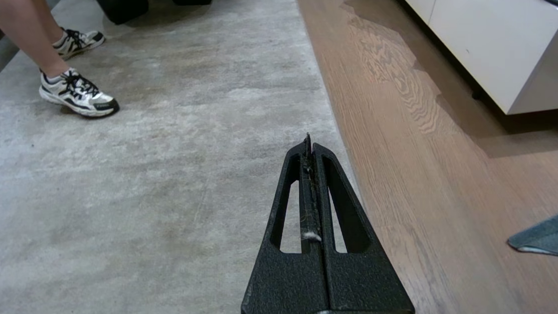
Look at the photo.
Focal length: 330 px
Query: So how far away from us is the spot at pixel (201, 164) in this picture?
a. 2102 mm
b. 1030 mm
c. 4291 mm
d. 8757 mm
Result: b
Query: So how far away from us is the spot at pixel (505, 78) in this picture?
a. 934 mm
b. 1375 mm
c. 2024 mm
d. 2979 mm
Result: a
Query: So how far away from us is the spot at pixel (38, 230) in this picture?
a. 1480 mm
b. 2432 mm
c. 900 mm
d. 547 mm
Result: c
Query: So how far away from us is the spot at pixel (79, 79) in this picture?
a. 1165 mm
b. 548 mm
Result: a
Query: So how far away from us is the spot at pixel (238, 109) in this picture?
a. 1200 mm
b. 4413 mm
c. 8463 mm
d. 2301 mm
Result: a
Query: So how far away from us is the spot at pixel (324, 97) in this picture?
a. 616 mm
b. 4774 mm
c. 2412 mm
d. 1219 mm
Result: d
